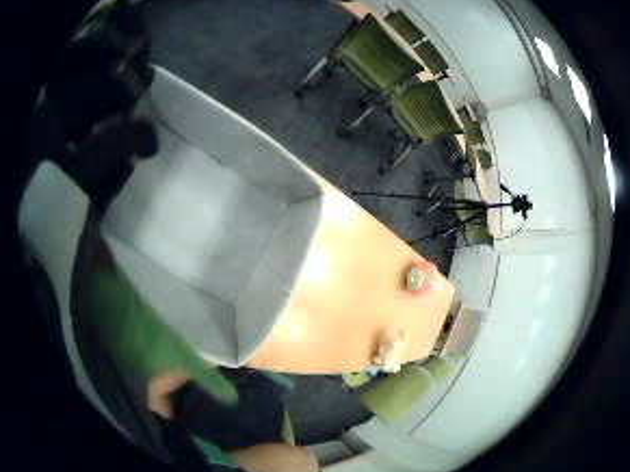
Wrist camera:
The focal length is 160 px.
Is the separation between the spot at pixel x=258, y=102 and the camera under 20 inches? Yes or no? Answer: No
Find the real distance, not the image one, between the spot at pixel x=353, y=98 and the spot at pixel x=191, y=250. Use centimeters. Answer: 197.8 centimeters
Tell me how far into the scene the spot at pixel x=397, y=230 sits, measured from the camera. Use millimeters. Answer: 1475 millimeters
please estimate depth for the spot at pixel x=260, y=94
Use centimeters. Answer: 101.9 centimeters
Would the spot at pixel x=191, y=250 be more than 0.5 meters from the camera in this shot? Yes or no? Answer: No
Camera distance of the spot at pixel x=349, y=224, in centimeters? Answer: 38.7 centimeters
